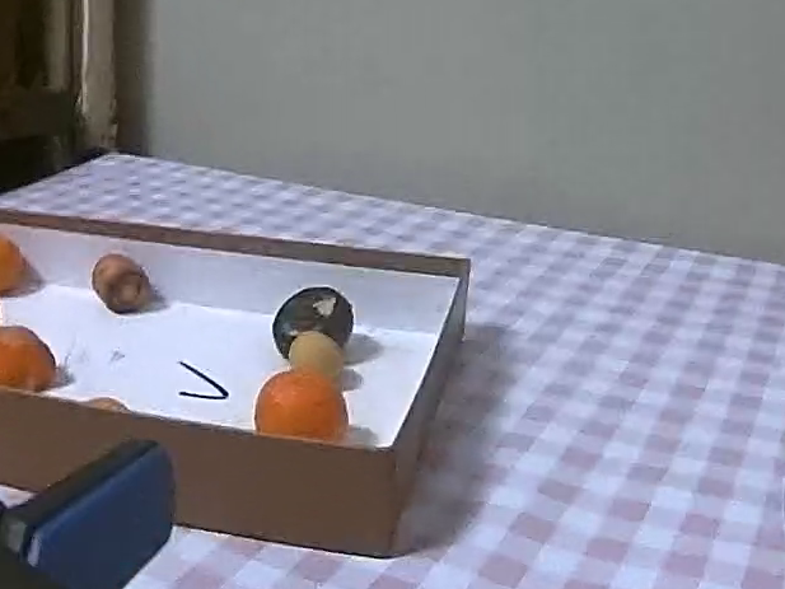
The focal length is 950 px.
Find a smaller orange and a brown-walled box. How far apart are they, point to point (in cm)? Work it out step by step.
Smaller orange: pixel (298, 403), depth ≈ 37.0 cm
Brown-walled box: pixel (332, 495), depth ≈ 31.5 cm
Offset across the image ≈ 3.1 cm
Depth offset = 37.0 - 31.5 = 5.5 cm
Distance = √(offset across the image² + depth offset²) = √(3.1² + 5.5²) = 6.3 cm
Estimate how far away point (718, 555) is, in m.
0.331
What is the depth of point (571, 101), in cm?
74.8
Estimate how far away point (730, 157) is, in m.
0.705
